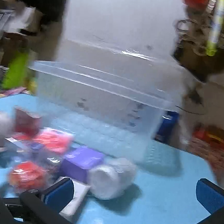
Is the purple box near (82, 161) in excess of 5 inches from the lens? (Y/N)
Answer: Y
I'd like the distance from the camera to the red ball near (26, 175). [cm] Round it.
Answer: 18 centimetres
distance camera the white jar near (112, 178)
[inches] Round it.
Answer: 8 inches
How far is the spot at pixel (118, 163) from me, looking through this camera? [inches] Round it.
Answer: 9 inches
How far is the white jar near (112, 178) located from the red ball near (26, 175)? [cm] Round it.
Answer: 9 centimetres
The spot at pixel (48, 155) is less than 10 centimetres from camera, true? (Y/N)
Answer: N
